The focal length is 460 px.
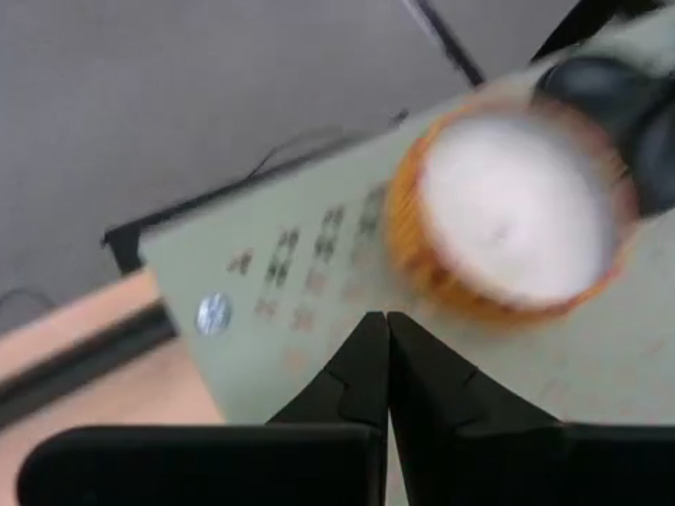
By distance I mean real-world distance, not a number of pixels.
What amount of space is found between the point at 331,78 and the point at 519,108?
1.366 meters

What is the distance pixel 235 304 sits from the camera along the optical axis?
0.139 metres

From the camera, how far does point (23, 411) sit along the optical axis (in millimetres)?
238

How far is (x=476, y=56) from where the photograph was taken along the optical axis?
5.116ft

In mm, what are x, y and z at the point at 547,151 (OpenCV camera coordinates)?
(65, -32, 140)

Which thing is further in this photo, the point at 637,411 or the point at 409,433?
the point at 637,411

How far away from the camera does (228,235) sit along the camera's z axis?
145mm

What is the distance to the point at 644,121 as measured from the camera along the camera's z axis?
0.152 meters

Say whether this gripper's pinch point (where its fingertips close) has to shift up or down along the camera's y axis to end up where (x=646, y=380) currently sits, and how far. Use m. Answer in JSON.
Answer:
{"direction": "down", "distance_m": 0.023}

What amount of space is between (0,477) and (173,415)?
88mm

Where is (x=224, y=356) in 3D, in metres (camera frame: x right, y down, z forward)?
(-0.033, 0.030, 0.133)

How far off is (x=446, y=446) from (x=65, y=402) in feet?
0.852

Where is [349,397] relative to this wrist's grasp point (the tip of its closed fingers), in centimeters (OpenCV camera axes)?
(-1.1, 0.1, -4.4)

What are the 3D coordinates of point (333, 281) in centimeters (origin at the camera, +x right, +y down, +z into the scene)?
(-0.1, 0.9, 14.7)

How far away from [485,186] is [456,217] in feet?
0.048

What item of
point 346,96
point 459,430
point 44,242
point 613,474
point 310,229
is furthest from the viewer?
point 346,96

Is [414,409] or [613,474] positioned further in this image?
[414,409]

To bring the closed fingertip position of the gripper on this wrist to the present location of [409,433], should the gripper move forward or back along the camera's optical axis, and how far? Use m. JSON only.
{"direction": "back", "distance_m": 0.029}

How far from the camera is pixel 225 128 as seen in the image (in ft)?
4.219

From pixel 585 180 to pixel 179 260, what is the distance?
127mm

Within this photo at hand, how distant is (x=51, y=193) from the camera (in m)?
1.140

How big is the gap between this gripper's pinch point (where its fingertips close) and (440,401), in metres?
0.045

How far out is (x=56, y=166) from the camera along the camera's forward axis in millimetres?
1168

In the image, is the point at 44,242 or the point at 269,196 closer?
the point at 269,196

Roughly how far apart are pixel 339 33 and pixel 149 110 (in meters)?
0.655

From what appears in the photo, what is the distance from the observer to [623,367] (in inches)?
5.91

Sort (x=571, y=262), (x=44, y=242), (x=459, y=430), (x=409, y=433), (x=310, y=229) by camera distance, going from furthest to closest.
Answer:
1. (x=44, y=242)
2. (x=310, y=229)
3. (x=571, y=262)
4. (x=409, y=433)
5. (x=459, y=430)
